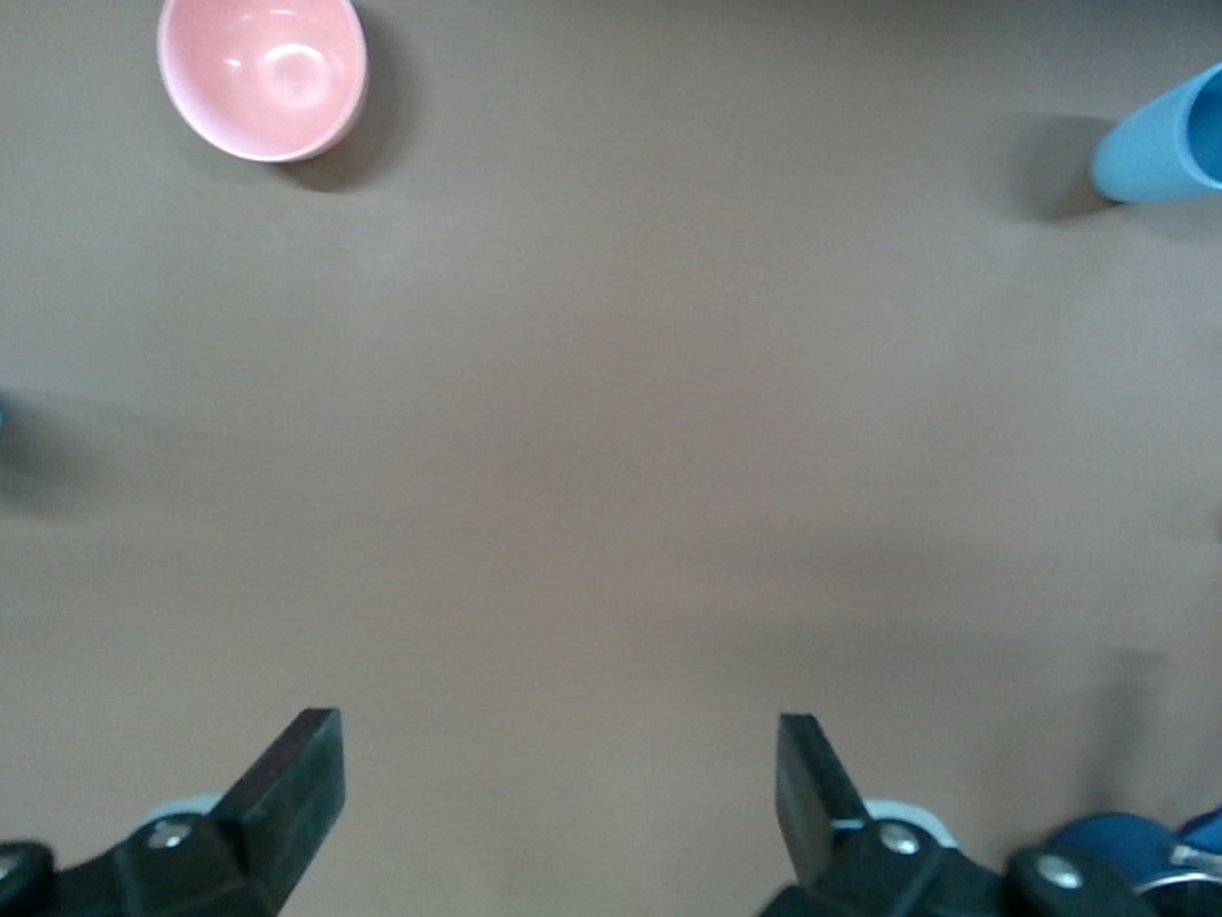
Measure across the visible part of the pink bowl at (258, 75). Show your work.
Real size ≈ 13.7 cm
Opposite edges: (163, 81), (367, 81)
Apparent size = 367 - 163 = 204 px
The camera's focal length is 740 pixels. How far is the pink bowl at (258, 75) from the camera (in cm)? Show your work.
Depth = focal length · real size / apparent size = 740 · 13.7 / 204 = 49.7 cm
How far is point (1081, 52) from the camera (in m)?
0.540
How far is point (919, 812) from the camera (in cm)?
64.5
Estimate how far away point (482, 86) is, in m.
0.543
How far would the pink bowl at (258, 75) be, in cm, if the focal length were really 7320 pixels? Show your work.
Depth = focal length · real size / apparent size = 7320 · 13.7 / 204 = 491.6 cm
